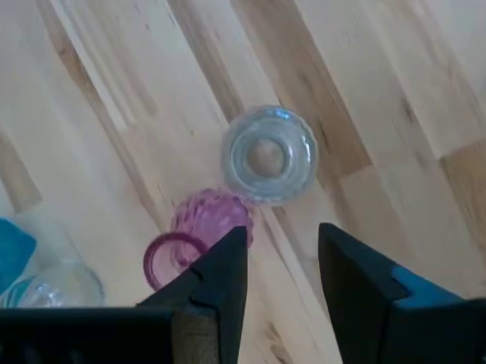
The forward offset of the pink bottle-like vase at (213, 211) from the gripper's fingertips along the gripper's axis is 106 mm.
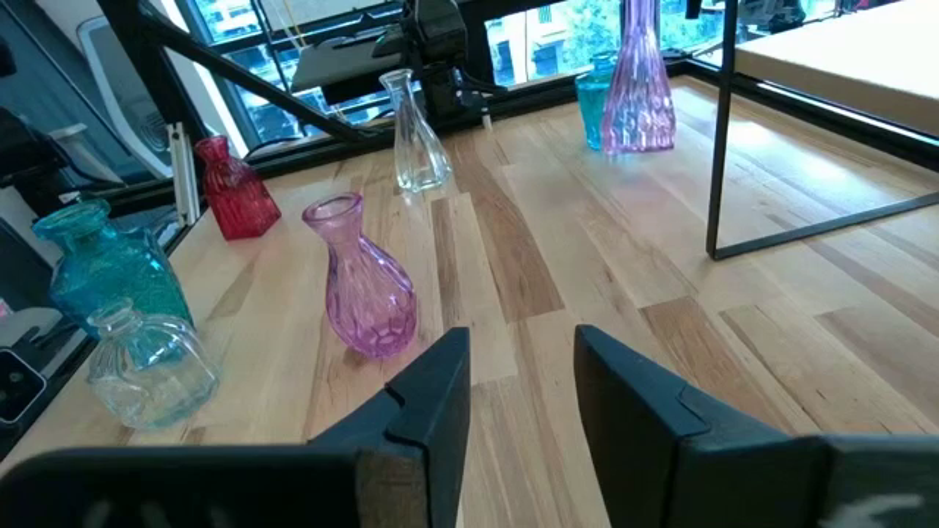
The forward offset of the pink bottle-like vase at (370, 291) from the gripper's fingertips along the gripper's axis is 184 mm.
